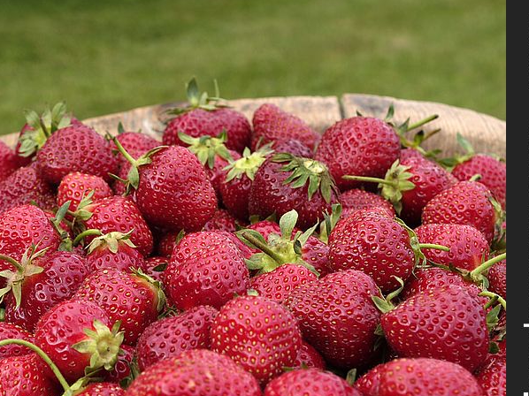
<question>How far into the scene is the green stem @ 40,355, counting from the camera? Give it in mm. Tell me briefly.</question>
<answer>Maybe 386 mm.</answer>
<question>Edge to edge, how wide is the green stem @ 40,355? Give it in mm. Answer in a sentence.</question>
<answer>That'd be about 2 mm.</answer>
